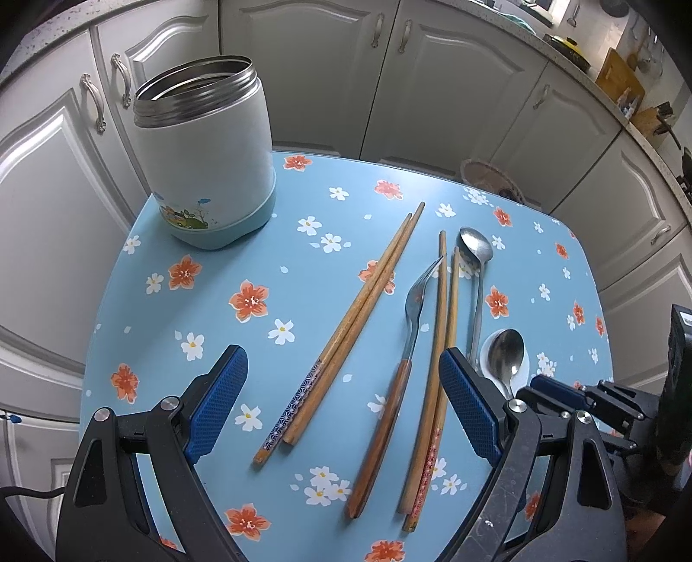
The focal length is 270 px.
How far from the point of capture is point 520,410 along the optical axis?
65 millimetres

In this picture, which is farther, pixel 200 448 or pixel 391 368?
pixel 391 368

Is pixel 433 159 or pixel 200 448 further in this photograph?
pixel 433 159

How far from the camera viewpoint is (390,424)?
6.01 inches

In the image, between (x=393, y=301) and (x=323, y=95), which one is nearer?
(x=393, y=301)

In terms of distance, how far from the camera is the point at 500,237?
0.258 meters

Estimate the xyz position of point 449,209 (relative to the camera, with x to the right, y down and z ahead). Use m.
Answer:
(0.114, -0.078, 0.261)

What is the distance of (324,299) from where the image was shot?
195 millimetres

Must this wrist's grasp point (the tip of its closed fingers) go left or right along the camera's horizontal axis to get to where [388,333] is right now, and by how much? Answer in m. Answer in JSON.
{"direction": "right", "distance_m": 0.034}

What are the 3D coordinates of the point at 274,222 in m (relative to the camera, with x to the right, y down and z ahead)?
(-0.058, -0.052, 0.220)

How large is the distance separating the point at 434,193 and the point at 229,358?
0.845ft

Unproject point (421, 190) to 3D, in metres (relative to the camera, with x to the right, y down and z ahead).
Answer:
(0.085, -0.099, 0.267)

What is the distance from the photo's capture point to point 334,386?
0.168 m

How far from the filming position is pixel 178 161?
4.84 inches

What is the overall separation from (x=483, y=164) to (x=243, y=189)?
2.911 feet

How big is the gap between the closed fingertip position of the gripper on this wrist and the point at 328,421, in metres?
0.062

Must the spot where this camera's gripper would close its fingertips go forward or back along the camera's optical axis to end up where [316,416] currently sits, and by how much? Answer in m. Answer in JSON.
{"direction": "forward", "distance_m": 0.027}

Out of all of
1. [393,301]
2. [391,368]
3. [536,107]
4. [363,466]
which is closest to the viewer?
[363,466]

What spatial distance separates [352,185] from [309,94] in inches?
23.76

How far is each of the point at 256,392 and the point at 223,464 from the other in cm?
5.8

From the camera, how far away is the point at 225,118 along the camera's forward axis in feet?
0.384

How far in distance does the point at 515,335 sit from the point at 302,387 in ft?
0.549

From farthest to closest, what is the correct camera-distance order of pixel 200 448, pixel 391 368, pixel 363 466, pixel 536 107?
pixel 536 107
pixel 391 368
pixel 363 466
pixel 200 448

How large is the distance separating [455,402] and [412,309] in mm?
106

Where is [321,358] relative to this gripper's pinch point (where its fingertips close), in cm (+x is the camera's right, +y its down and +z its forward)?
(-1.3, 1.5, 3.8)

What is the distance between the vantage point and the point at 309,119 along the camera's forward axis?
71.9 centimetres

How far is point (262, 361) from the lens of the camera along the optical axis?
168 mm
